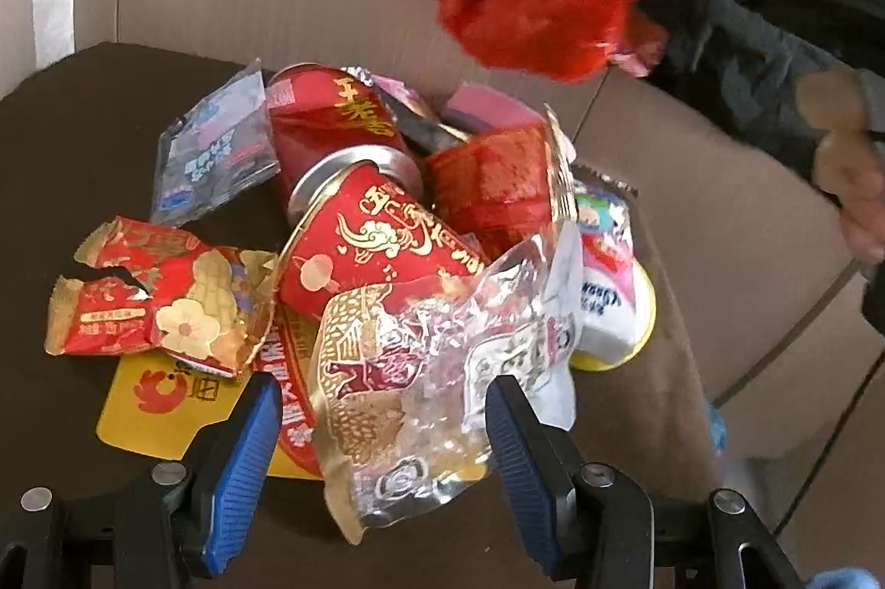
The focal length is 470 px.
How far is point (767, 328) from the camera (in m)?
0.48
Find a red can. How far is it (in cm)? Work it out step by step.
Location: (331, 124)
Opposite edges: (275, 148), (394, 123)
Apparent size = sqrt((394 - 275)**2 + (148 - 123)**2) = 122 px
True size ~ 6.0 cm
Depth = focal length * true size / apparent size = 470 * 6.0 / 122 = 23.1 cm
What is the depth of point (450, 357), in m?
0.13
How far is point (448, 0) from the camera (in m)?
0.23
